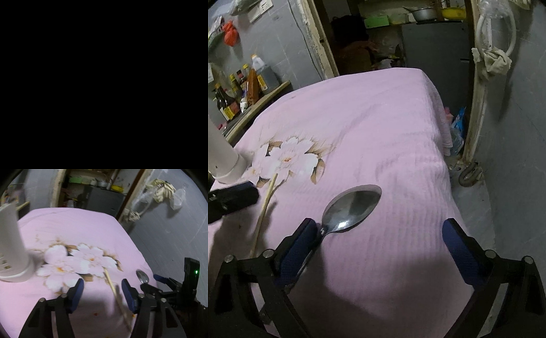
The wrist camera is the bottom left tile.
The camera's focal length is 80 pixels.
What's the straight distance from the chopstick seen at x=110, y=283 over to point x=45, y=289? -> ~0.12m
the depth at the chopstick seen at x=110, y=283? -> ~0.15m
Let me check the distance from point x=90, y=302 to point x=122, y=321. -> ~0.07m
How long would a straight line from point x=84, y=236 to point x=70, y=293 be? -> ~0.16m
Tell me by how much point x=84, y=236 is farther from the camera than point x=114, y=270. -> ~0.03m
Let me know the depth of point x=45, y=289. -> ~0.10m
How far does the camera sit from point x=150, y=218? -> ~0.59m
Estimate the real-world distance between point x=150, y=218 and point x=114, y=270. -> ~0.72m
